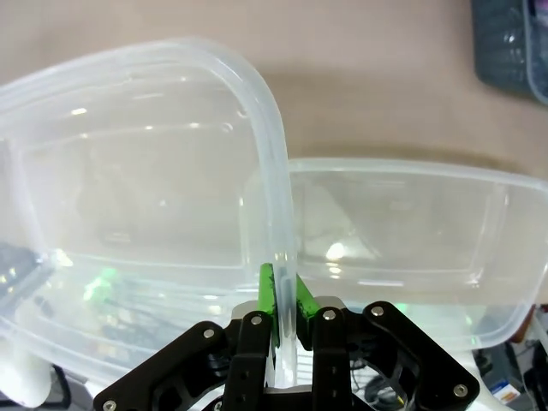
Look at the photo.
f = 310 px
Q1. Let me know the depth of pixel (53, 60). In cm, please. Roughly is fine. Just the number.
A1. 34

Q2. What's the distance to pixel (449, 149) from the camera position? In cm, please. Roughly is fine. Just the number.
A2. 31

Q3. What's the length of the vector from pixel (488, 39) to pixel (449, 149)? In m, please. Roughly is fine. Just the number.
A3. 0.13

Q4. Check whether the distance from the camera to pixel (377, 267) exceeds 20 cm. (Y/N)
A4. Y

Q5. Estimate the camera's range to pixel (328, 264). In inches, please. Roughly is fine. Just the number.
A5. 16

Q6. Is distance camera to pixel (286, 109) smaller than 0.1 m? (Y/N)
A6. N

